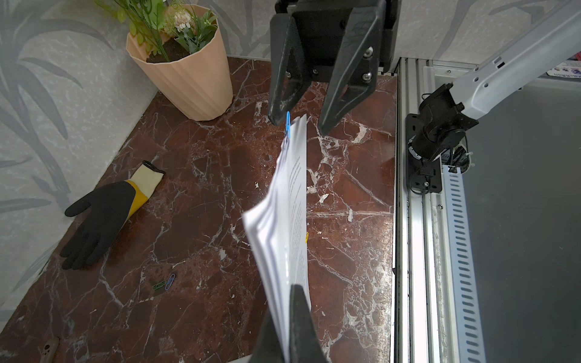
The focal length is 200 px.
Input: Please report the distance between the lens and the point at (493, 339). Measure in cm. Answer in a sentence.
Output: The point at (493, 339) lies at roughly 33.9 cm from the camera.
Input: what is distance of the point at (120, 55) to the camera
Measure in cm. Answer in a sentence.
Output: The point at (120, 55) lies at roughly 53.8 cm from the camera.
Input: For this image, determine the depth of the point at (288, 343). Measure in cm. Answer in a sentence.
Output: Relative to the camera, the point at (288, 343) sits at a depth of 6.2 cm.
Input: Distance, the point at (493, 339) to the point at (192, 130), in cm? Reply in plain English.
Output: Straight-line distance, the point at (493, 339) to the point at (192, 130): 74.8 cm.
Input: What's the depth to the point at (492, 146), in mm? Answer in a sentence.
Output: The camera is separated from the point at (492, 146) by 486 mm.
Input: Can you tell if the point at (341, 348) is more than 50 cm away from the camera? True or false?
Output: false
